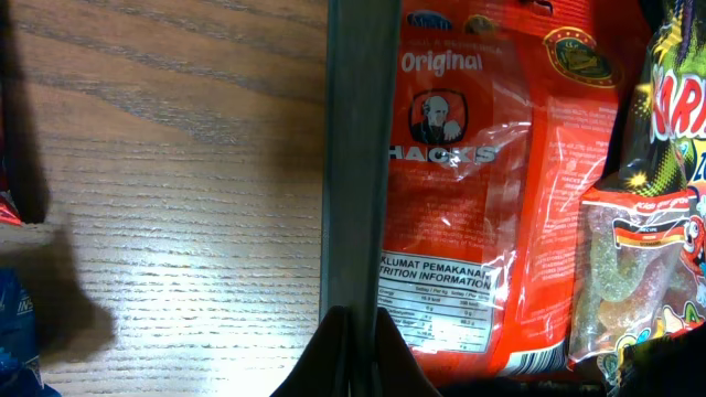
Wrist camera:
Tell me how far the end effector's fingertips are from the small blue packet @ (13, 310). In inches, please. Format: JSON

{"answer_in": 4.2}

